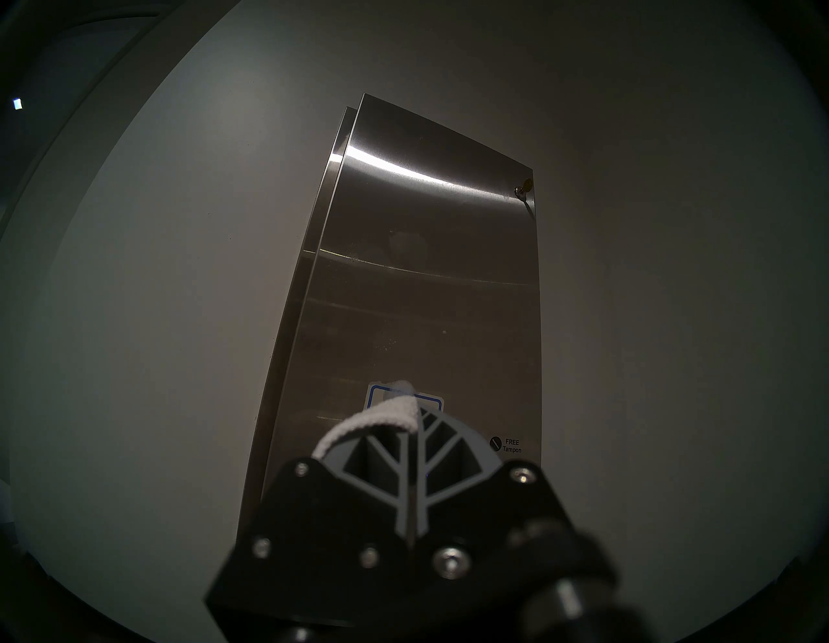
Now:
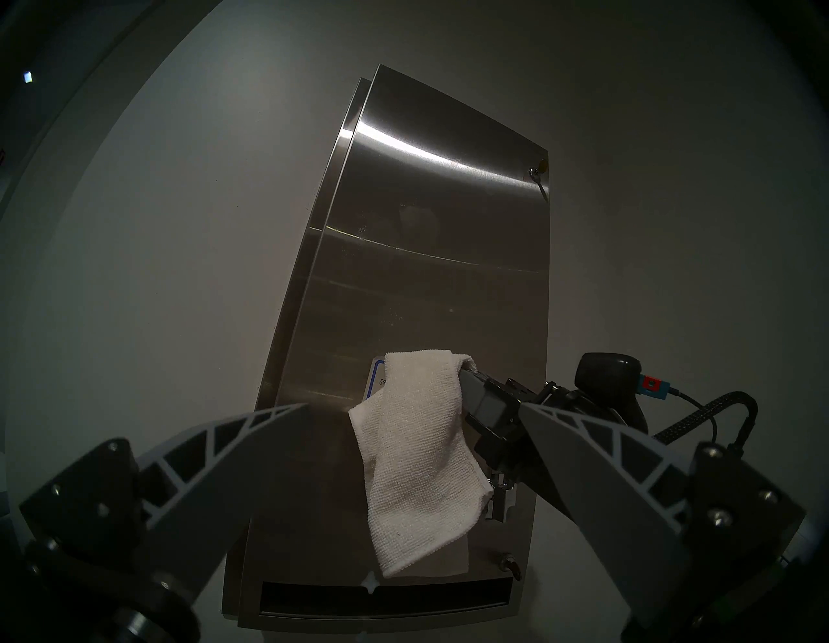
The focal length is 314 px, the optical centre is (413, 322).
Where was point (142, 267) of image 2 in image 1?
[137, 295]
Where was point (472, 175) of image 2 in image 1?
[459, 193]
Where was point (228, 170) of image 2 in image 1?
[220, 197]
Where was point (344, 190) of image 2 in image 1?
[335, 214]
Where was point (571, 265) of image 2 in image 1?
[560, 276]
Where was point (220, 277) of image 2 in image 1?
[215, 303]
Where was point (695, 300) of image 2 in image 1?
[684, 305]
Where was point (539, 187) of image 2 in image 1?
[525, 204]
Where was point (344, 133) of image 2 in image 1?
[334, 157]
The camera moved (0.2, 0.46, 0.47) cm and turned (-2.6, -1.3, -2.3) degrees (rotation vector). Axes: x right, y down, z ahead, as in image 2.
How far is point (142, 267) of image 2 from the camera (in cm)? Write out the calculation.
Same point in image 1: (137, 295)
Lens distortion: too large to triangulate
Estimated depth ≈ 28.7 cm
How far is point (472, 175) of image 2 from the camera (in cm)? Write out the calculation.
Same point in image 1: (459, 193)
Lens distortion: small
Without the rotation = (459, 193) rotated by (2.6, 1.3, 2.3) degrees = (473, 178)
Shift in y = 178 − 175 = 3 px, too small to triangulate
Estimated depth ≈ 41.3 cm
